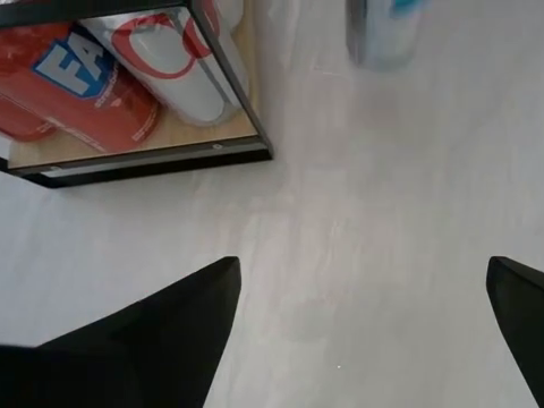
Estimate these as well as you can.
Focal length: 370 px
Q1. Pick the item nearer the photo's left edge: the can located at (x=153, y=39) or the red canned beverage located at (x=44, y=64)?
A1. The red canned beverage

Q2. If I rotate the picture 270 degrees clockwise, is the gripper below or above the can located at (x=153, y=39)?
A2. Above

